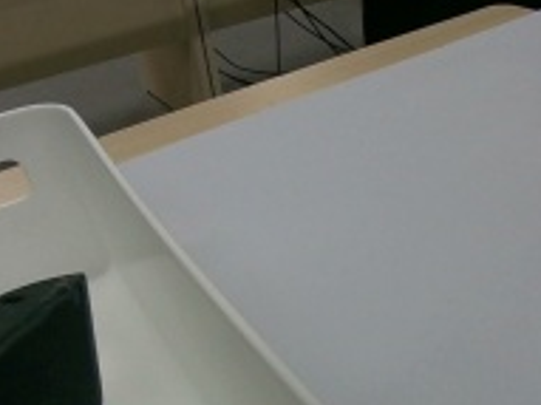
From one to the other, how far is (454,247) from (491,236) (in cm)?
2.3

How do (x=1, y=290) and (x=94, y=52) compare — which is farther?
(x=94, y=52)

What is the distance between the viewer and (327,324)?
0.951ft

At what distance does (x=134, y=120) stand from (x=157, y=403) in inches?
78.62

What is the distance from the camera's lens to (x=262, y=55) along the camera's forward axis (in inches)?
93.66

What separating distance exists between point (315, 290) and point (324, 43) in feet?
6.700

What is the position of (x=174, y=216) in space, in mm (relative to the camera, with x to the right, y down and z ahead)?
(-57, 9, 386)

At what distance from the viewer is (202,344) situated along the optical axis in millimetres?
212

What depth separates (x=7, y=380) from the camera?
0.073 metres

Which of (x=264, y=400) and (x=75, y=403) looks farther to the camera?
(x=264, y=400)

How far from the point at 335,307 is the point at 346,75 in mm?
350

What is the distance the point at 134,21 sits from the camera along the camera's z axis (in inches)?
66.84

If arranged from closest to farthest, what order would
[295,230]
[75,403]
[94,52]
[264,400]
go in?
[75,403] → [264,400] → [295,230] → [94,52]

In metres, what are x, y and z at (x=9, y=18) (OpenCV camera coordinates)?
(-0.605, -0.430, 1.562)

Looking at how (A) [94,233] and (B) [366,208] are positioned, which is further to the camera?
(B) [366,208]

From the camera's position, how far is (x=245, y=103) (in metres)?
0.568

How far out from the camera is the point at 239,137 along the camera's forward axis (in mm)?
468

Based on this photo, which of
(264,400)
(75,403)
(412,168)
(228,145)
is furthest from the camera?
(228,145)

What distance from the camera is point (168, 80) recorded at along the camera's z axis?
2084 mm

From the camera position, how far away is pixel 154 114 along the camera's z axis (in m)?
2.206

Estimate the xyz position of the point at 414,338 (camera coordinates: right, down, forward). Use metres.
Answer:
(0.067, 0.063, 0.274)

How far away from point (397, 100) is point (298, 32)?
1843mm

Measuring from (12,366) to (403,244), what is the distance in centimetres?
27.9
